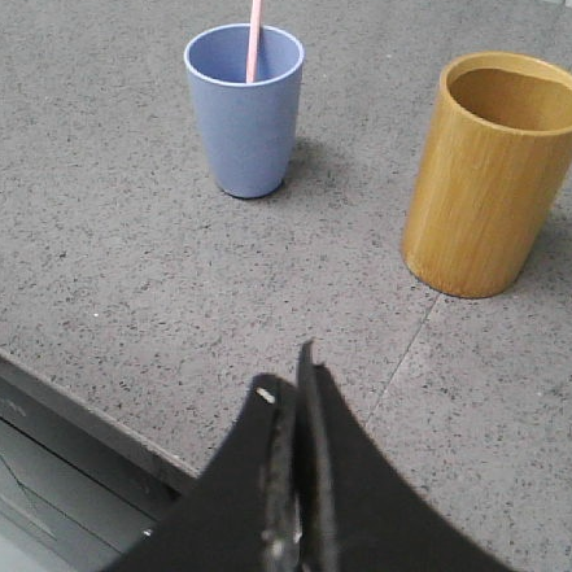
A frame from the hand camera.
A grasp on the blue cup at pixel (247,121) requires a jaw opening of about 2.7 in.
